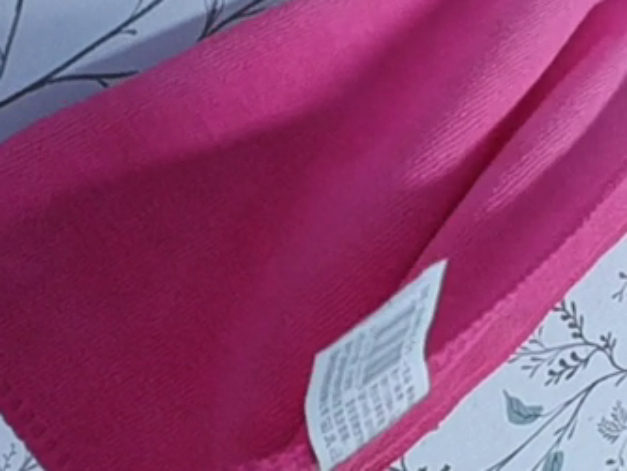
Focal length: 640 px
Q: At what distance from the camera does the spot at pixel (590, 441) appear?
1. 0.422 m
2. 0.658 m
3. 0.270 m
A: 3
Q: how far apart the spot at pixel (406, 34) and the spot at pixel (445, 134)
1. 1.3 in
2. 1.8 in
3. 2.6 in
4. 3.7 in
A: 1
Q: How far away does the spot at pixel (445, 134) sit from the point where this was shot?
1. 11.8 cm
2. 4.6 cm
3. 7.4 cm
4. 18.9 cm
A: 4
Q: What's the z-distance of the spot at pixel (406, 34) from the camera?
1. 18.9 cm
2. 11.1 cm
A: 1
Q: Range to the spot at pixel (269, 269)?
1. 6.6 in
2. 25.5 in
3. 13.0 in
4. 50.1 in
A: 1
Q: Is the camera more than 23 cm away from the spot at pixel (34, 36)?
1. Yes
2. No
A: 2
